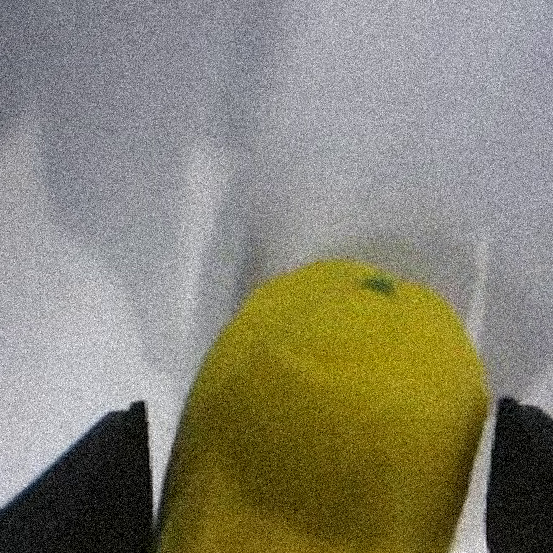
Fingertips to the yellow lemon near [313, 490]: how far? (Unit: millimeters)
about 15 mm

